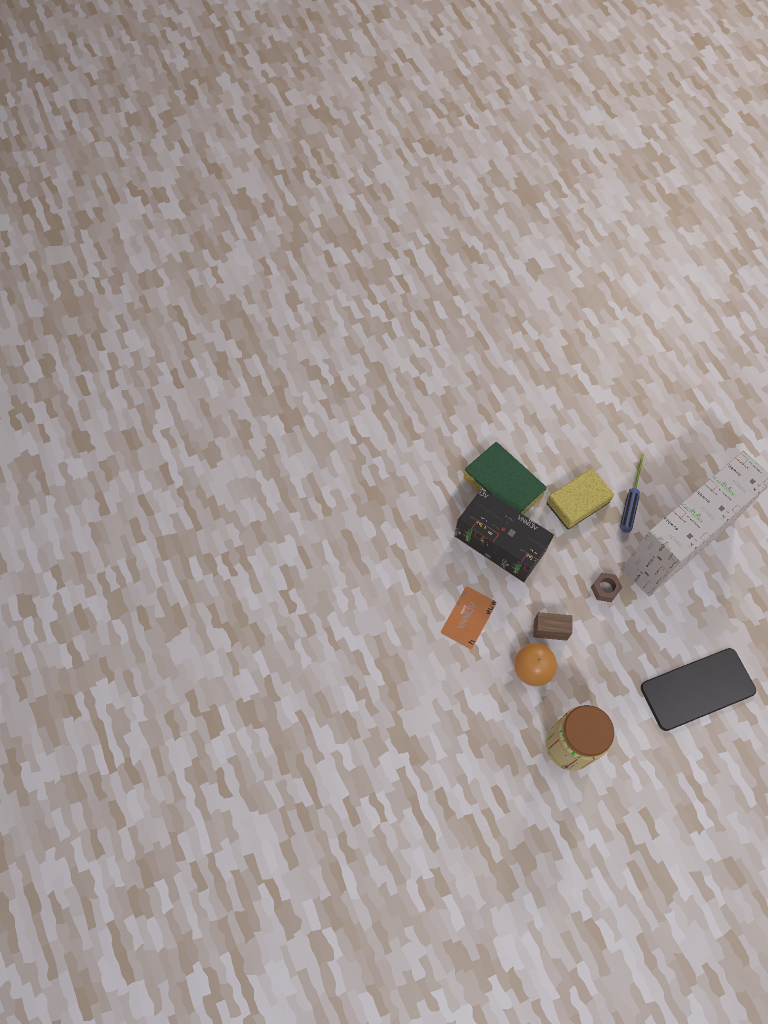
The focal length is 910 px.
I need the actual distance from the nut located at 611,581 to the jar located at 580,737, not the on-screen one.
roughly 1.0 ft

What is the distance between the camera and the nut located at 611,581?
roughly 4.6 ft

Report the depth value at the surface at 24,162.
roughly 5.7 ft

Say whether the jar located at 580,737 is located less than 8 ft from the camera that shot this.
yes

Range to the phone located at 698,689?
roughly 4.4 ft

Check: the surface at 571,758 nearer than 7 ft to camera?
yes

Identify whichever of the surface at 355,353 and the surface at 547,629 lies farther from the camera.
the surface at 355,353

